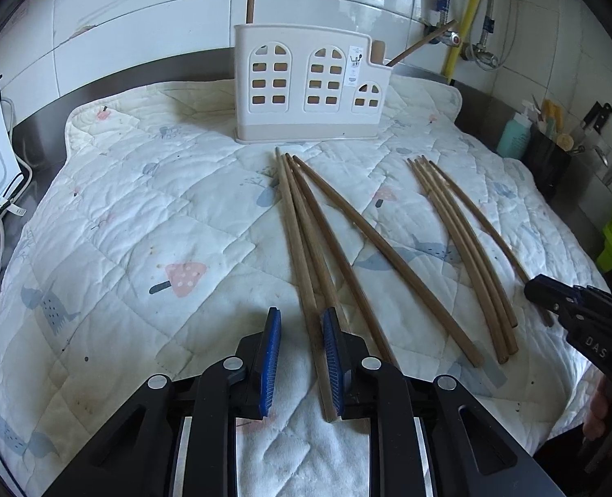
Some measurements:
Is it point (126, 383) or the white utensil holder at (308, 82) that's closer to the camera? Point (126, 383).
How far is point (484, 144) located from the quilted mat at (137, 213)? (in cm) Roughly 65.8 centimetres.
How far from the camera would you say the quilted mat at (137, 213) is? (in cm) Roughly 17.4 centimetres.
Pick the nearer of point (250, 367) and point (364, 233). Point (250, 367).
